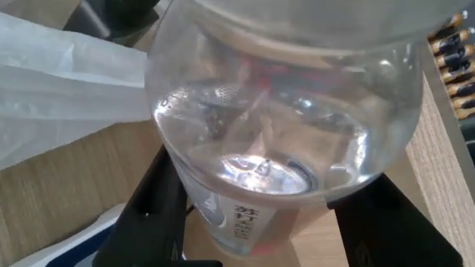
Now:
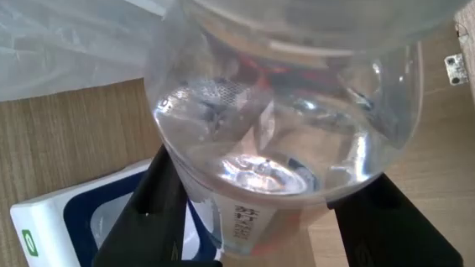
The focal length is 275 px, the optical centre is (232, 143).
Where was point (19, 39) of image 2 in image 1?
out of view
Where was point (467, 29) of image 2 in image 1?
hidden
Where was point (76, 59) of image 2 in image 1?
[38, 125]
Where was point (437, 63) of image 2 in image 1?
hidden
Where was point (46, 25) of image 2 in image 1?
[3, 102]
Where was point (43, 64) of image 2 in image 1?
[6, 137]
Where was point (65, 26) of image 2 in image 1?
[22, 99]
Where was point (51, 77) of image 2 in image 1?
[16, 147]
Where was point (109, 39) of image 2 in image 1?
[67, 101]
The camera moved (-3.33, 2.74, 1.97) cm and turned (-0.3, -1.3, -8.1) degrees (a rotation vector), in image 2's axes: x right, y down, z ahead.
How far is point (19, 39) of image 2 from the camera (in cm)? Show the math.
In image 1: out of view, so can't triangulate
Estimated depth ≈ 18.6 cm
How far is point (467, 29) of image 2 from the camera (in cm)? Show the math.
In image 1: hidden, so can't triangulate
Estimated depth ≈ 14.5 cm
